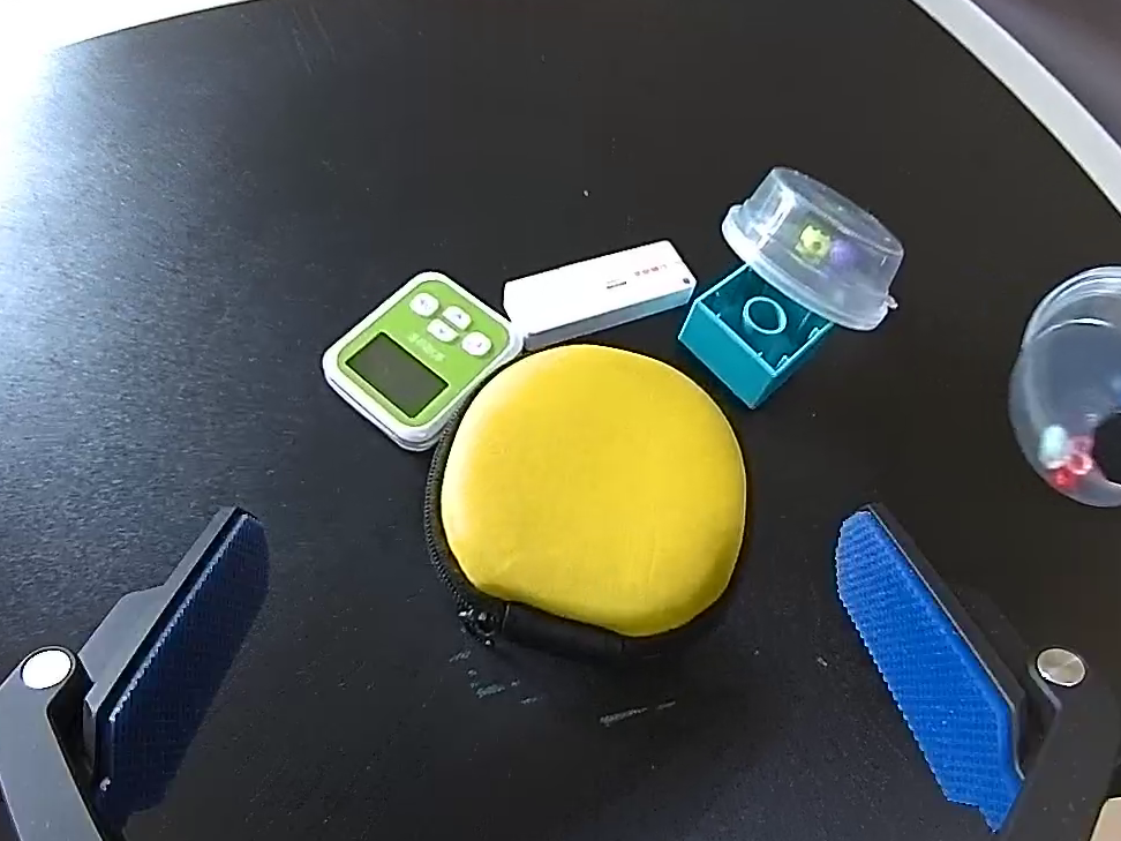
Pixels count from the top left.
**Relative to the green timer at (419, 361), how far left/right, up/down and forward/back is the white box at (596, 286), using the camera's directions? Report lengths in mm.**
Right by 49 mm, up by 21 mm and forward by 20 mm

**What horizontal direction, left or right, takes the yellow round pouch to the green timer in this picture?**
Left

**Does the yellow round pouch measure under 100 mm across?**
Yes

**To get to the white box at (596, 286), what vertical direction in the photo does the yellow round pouch need to move in?**
Up

